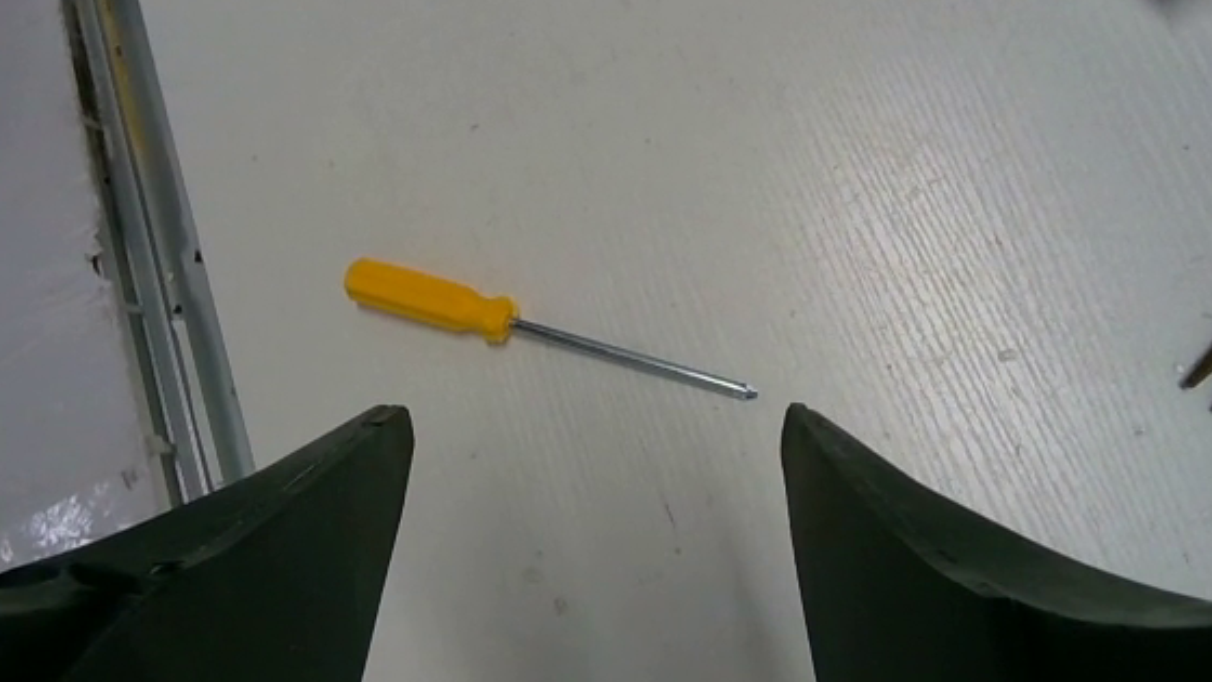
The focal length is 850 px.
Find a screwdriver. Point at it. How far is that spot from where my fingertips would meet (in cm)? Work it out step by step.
Where the fingertips would meet: pixel (594, 430), depth ≈ 14.9 cm
Screwdriver: pixel (386, 289), depth ≈ 32.6 cm
Forward = object depth - fingertip depth = 32.6 - 14.9 = 17.7 cm
Right of the fingertips ≈ -8.8 cm
Down from the fingertips ≈ -3.4 cm
Total distance = √(forward² + right² + down²) = √(17.7² + (-8.8)² + (-3.4)²) = 20.1 cm
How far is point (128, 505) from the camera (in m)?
0.350
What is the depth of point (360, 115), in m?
0.358
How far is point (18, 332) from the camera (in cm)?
37.5
